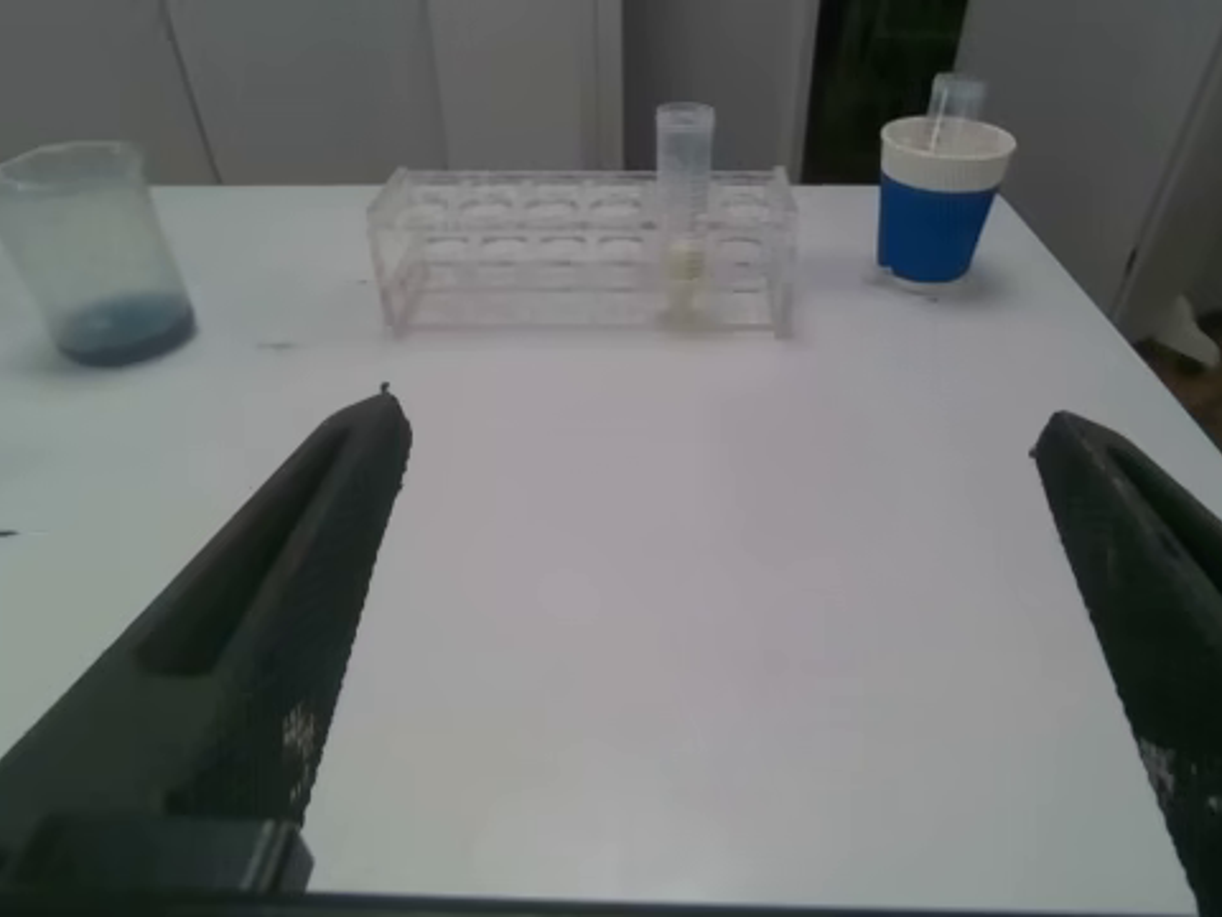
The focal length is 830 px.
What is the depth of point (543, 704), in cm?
29.0
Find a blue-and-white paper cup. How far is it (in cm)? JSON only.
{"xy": [940, 187], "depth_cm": 48.0}
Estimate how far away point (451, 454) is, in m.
0.398
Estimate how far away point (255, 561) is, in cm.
9.2
